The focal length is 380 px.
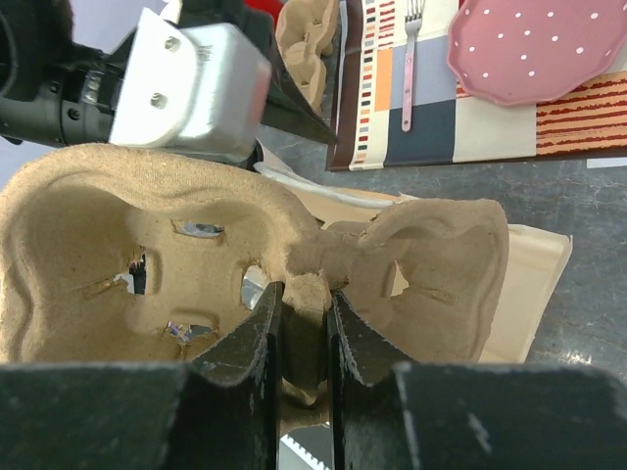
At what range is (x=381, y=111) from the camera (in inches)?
21.96

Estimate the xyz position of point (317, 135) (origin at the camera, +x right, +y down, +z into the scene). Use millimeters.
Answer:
(4, -72, 276)

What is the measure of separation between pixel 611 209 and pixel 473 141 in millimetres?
166

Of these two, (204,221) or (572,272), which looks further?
(572,272)

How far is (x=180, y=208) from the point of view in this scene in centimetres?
11.6

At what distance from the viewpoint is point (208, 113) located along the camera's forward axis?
125 millimetres

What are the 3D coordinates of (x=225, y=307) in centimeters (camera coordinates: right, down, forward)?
(-3.6, 3.0, 16.1)

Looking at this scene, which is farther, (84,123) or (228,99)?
(84,123)

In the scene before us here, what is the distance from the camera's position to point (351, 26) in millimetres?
610

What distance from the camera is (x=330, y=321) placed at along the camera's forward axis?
0.339ft

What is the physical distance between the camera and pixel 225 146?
0.140 metres

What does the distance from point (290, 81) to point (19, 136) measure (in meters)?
0.153

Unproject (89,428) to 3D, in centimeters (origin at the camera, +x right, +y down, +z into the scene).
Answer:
(-1.8, 1.5, 3.0)

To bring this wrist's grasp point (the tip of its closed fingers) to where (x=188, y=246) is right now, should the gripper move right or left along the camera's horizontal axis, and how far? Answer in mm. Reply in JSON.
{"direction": "left", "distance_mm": 47}

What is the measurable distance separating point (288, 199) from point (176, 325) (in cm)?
8.3

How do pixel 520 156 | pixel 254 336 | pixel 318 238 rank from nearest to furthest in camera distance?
pixel 254 336 → pixel 318 238 → pixel 520 156

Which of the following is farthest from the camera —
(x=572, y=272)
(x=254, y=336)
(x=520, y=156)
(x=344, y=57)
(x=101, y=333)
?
(x=344, y=57)

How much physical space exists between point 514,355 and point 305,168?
390 mm

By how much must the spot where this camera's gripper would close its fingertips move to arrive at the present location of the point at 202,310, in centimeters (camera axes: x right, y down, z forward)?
(-4.4, 1.1, 1.2)

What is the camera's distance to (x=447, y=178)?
494 mm

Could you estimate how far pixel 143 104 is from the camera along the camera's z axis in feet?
0.440

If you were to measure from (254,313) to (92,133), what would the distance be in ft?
0.497

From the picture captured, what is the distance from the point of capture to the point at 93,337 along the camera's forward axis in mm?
144

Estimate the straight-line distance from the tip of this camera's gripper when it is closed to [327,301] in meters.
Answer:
0.031

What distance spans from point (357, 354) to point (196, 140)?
3.56 inches

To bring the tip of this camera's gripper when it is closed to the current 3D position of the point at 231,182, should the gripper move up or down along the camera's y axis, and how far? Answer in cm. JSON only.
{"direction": "up", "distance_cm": 3.6}

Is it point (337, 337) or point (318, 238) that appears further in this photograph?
point (318, 238)
